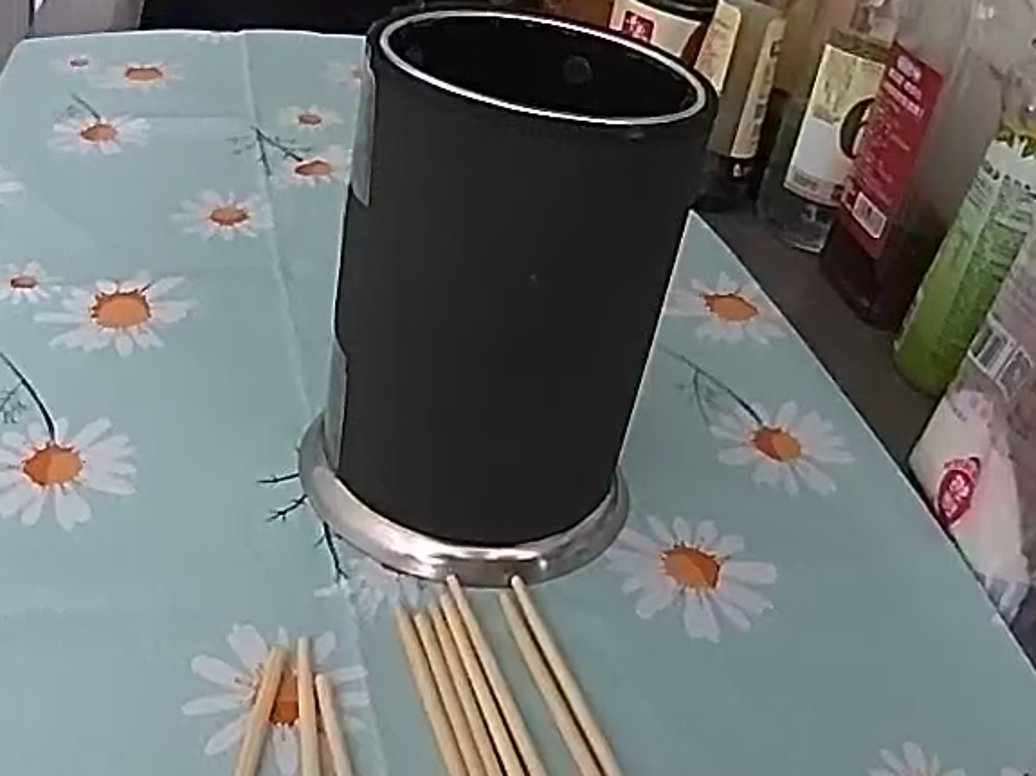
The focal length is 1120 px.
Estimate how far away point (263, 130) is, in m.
0.628
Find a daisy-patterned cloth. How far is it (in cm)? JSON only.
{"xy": [60, 553], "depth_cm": 35.3}
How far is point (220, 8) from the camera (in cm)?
110.3
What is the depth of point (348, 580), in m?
0.368
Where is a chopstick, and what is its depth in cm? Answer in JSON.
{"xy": [251, 740], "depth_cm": 30.9}
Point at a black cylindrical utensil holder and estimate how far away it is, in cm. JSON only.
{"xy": [532, 155], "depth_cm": 28.5}
